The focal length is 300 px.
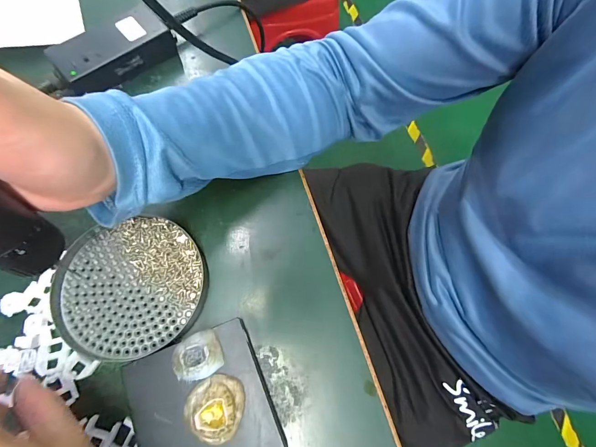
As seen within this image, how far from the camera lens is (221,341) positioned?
23.2 centimetres

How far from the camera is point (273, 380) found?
244mm

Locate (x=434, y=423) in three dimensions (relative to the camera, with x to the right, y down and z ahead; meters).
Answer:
(0.178, 0.262, 0.396)

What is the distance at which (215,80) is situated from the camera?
218 mm

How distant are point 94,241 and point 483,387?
1.551 ft

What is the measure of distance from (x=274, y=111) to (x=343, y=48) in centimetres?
9.1

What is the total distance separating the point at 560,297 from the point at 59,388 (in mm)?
395

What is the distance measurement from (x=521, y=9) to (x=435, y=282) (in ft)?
0.931

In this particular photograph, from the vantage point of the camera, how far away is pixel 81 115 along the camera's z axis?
0.145 metres

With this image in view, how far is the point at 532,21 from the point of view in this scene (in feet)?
0.631

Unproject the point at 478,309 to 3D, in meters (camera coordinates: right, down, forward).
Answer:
(0.194, 0.093, 0.326)

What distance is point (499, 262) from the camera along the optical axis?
0.980 ft

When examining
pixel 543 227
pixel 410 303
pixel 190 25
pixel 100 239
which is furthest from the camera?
pixel 410 303

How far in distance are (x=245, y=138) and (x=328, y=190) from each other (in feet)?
0.967

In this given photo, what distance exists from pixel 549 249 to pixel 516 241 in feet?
0.111

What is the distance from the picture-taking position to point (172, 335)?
0.788 ft

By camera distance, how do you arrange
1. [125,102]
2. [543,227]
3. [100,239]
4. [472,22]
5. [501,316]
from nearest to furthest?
[125,102] < [472,22] < [543,227] < [100,239] < [501,316]

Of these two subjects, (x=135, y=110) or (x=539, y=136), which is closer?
(x=135, y=110)

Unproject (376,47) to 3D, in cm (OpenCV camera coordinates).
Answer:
(6.4, -14.3, 24.7)

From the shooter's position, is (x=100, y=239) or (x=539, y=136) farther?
(x=100, y=239)

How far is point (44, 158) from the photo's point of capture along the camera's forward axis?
0.123 meters

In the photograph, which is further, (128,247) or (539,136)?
(128,247)

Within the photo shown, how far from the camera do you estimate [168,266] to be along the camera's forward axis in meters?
0.252
